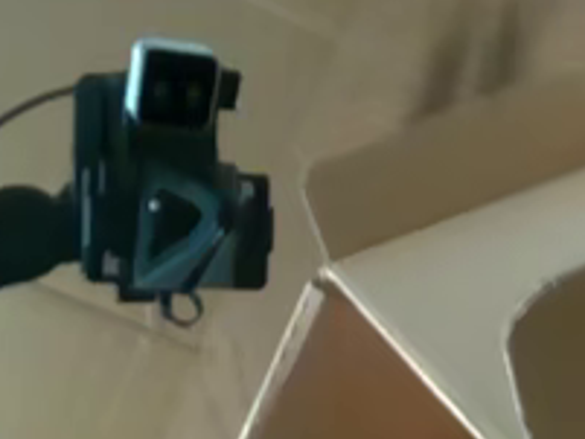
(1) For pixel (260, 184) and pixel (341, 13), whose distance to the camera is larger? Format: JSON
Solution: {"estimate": "pixel (341, 13)"}
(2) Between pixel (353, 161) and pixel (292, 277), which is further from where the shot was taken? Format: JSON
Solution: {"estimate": "pixel (292, 277)"}
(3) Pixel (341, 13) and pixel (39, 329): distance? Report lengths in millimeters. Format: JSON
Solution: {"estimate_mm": 497}
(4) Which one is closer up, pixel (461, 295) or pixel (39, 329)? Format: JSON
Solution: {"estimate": "pixel (461, 295)"}
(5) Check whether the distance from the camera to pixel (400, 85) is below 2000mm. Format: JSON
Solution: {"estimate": true}
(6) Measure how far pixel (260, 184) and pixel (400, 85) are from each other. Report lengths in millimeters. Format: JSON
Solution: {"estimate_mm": 235}
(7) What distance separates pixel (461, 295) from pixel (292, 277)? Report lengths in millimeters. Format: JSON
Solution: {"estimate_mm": 558}
